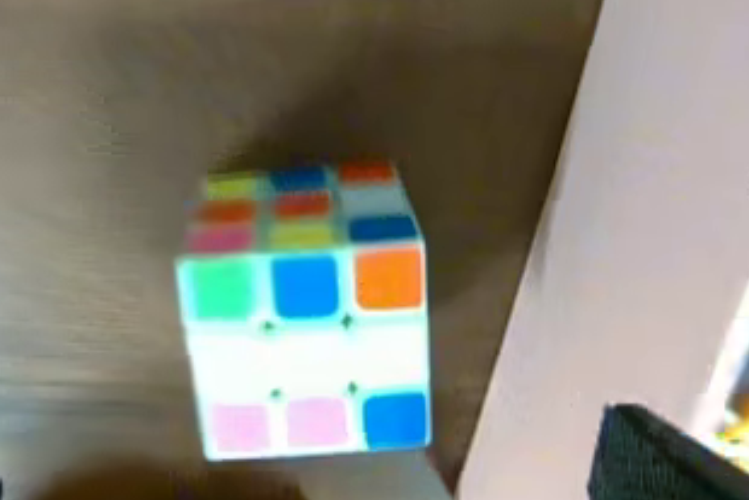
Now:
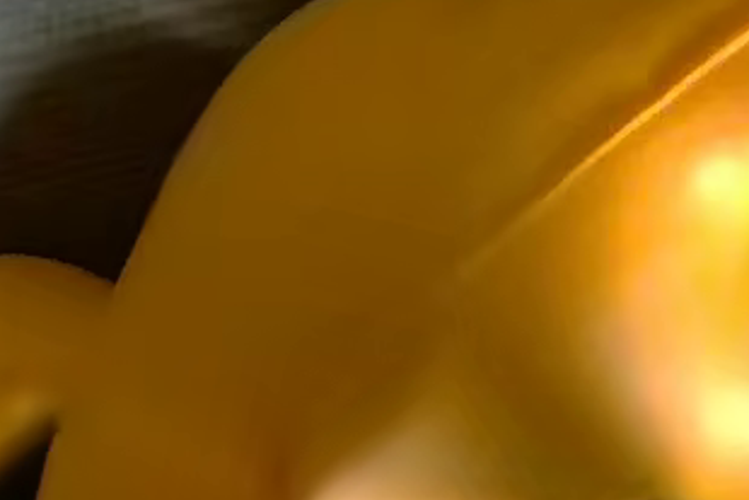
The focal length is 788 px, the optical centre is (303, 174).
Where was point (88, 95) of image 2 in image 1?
[84, 483]
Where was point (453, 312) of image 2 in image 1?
out of view
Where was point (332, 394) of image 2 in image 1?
out of view
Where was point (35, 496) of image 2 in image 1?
on the gripper
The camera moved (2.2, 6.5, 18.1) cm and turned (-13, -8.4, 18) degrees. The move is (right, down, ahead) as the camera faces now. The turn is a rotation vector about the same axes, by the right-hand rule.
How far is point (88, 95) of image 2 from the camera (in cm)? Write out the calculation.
Match in image 1: (84, 483)
Lens distortion: small
Without the rotation = (84, 483) rotated by (13, 8.4, -18) degrees = (283, 319)
Shift in y = 319 − 95 = 224 px
Pixels from centre = 319 − 174 = 145 px
Depth = (focal length × move down − pixels from centre × move ahead) / shift = (788 × 6.5 − 145 × 18.1) / 224 = (5122 − 2624.5) / 224 = 2497.5 / 224 = 11.1 cm
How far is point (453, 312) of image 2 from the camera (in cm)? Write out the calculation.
Match in image 1: out of view, so can't triangulate
Depth by eye ≈ 7.2 cm
